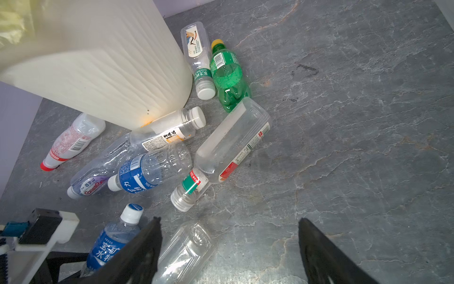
If the image were mistakenly rotated 180 degrees, which side of centre would the bin at (111, 73) land on, right or left?
right
To drag the plastic bottles at (157, 169) away from the centre of the photo, which way should it be pulled, right or left?
left
